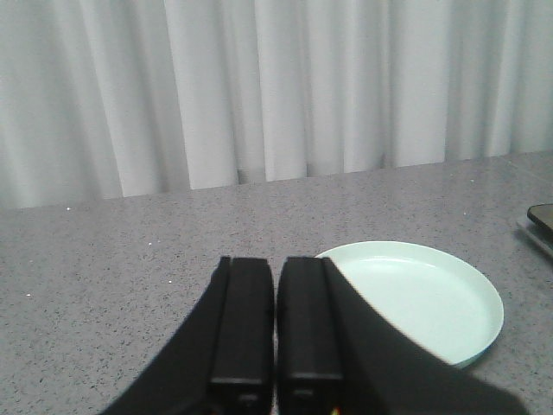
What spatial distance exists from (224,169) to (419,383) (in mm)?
684

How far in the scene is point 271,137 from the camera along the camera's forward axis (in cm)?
71.0

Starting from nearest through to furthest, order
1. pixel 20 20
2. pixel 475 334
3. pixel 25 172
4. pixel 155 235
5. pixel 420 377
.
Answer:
pixel 420 377 → pixel 475 334 → pixel 155 235 → pixel 20 20 → pixel 25 172

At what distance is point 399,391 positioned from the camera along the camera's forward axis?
0.06 metres

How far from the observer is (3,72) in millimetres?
649

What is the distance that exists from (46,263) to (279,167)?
377mm

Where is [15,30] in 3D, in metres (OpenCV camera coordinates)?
(-0.392, -0.236, 0.638)

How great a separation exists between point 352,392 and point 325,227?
0.49 m

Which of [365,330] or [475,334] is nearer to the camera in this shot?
[365,330]

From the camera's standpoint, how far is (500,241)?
48.9cm

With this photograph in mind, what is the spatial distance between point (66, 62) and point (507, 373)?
70.7 cm

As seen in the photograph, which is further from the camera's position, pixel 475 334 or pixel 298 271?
pixel 475 334

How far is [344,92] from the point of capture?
0.70m

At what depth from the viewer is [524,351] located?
1.101ft

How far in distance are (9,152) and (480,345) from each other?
0.71 metres

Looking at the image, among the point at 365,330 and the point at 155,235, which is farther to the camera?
the point at 155,235

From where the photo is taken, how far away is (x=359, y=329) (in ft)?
0.26

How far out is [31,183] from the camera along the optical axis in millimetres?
720

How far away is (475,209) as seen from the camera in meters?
0.57

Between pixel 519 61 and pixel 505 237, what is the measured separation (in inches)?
14.24

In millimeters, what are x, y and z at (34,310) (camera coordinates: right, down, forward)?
(-255, 128, 449)

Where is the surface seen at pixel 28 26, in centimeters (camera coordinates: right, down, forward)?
(-37.5, -24.4, 64.3)

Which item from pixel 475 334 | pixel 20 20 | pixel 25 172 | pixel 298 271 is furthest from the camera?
pixel 25 172
